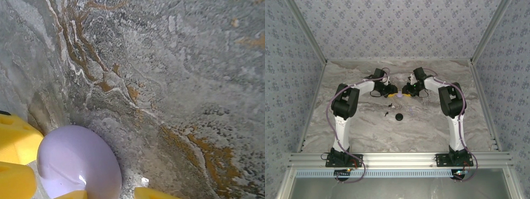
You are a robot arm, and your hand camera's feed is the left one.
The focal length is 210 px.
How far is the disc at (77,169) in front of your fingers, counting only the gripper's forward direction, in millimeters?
6 millimeters

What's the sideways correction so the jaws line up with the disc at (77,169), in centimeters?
left by 1.5 centimeters

